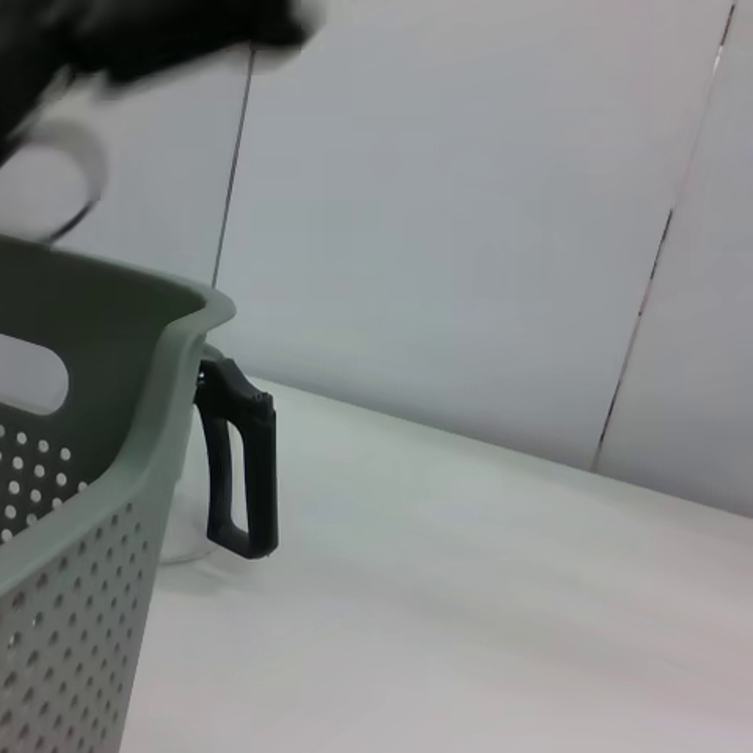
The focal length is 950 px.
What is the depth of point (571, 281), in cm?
83.5
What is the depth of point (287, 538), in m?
0.600
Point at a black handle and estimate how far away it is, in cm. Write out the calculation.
Position in the image: (228, 399)
Opposite edges: (234, 362), (239, 553)
Size in pixels = √((239 - 234)² + (553 - 362)²) = 191 px
True size ≈ 10.4 cm
Depth = focal length · true size / size in pixels = 950 · 10.4 / 191 = 51.7 cm
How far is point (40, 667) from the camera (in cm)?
23.1
